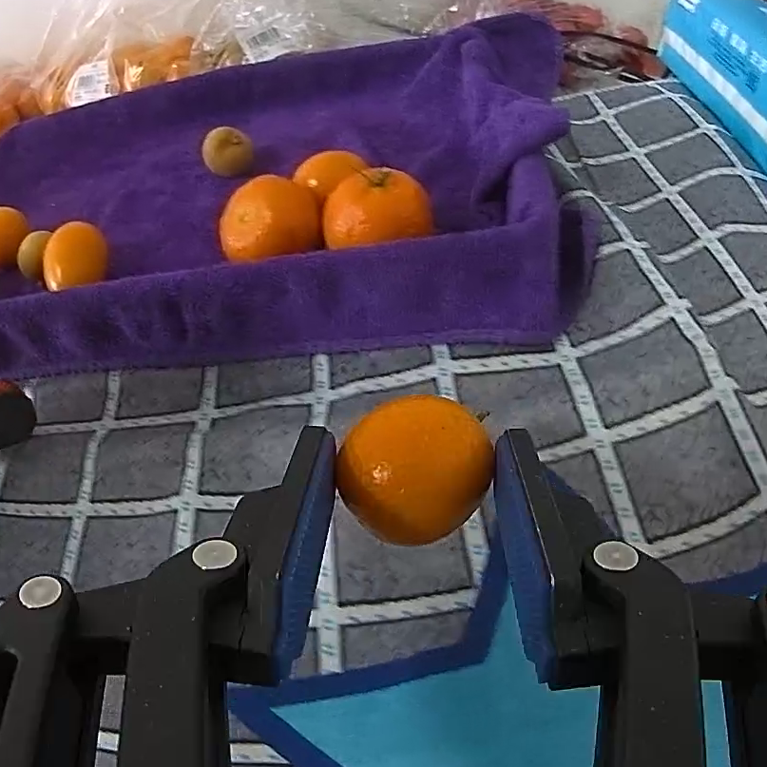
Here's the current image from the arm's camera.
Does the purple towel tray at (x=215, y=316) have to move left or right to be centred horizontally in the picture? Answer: right
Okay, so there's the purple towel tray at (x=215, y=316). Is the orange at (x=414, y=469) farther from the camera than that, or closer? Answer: closer
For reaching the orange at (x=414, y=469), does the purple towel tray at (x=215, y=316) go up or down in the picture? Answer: down
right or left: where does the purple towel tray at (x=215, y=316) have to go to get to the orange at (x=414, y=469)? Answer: right
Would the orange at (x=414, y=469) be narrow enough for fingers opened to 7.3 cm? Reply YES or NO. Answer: YES
